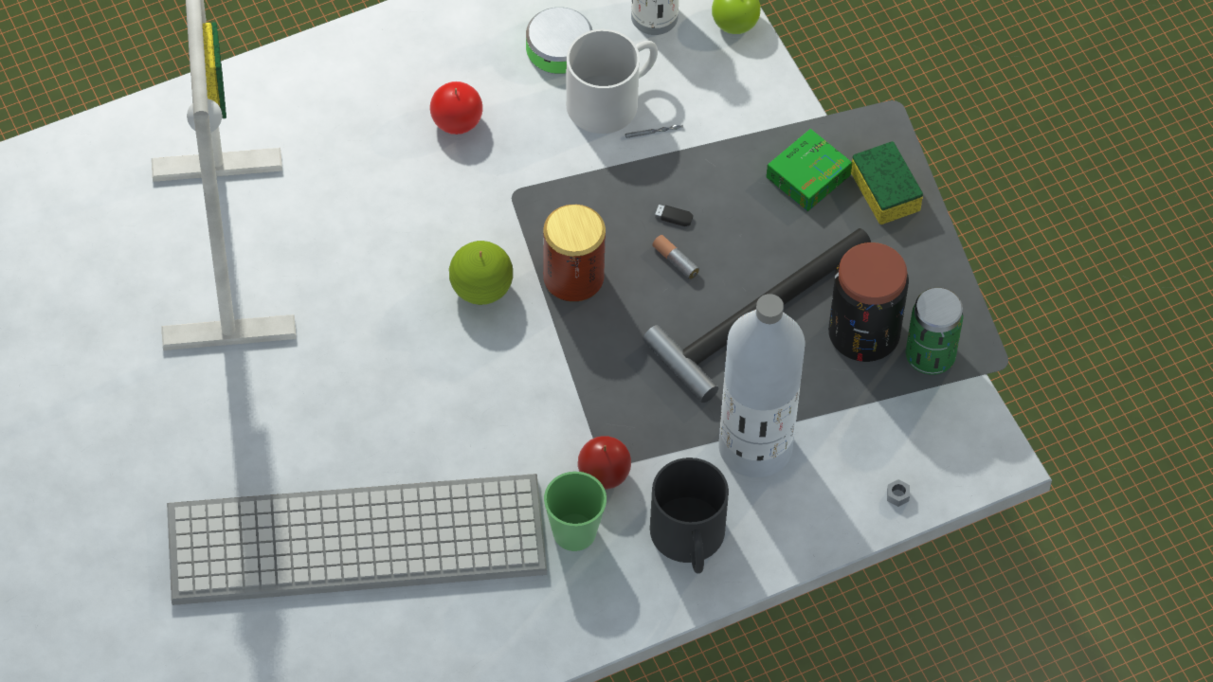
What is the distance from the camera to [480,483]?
4.405 meters

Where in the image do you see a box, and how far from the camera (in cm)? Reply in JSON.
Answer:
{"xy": [808, 170], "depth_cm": 463.1}

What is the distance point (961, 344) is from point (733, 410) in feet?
1.172

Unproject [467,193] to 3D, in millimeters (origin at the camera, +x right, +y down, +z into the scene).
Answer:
(-171, -182, 4640)

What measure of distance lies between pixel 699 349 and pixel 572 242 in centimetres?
20.0

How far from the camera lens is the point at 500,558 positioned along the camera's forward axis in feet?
14.281

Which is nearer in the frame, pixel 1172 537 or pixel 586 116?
pixel 586 116

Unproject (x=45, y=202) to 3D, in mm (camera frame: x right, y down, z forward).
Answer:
(-689, -171, 4622)

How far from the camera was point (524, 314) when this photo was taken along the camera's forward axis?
454.9cm

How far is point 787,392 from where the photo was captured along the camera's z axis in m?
4.287

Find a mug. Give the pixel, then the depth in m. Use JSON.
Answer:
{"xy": [605, 80], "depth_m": 4.730}

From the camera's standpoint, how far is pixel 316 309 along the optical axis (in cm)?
454.8

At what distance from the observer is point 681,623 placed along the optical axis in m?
4.331

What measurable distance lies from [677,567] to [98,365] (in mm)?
741

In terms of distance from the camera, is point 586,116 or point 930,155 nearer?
point 586,116

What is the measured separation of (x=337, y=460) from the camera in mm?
4437

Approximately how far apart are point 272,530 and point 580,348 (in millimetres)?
443

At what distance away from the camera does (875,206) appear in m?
4.617

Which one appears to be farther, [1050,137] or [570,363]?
[1050,137]
